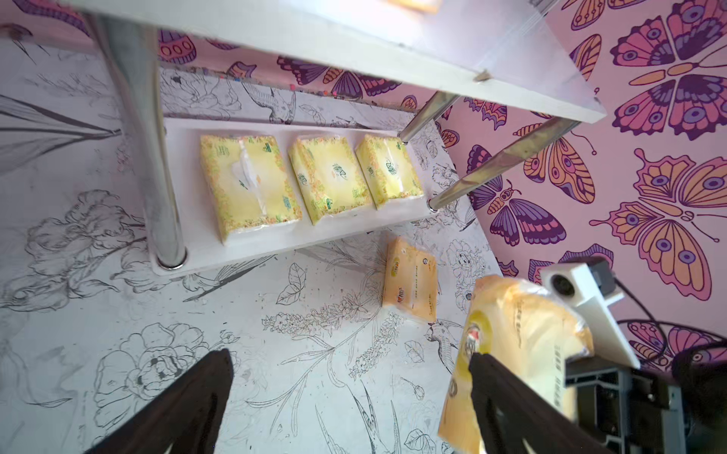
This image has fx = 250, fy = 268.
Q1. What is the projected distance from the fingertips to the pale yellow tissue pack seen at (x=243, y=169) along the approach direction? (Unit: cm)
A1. Roughly 24.1 cm ahead of the tips.

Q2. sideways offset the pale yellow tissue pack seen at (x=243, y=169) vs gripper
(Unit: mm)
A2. Maybe 131 mm to the left.

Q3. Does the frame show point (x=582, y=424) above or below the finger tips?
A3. Point (x=582, y=424) appears below the finger tips in the frame.

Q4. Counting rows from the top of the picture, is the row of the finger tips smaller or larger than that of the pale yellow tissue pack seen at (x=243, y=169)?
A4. The row number is larger for the finger tips.

